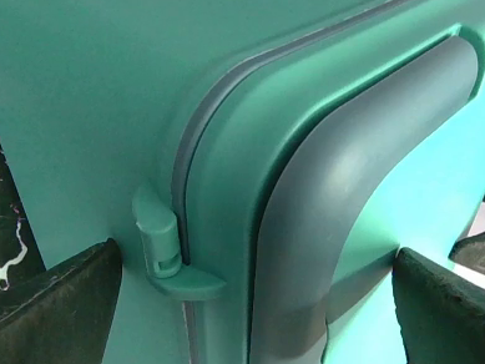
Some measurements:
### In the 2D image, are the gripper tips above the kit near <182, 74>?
no

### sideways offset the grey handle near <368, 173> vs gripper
0.9 in to the right

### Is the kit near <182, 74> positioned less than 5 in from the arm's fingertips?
yes

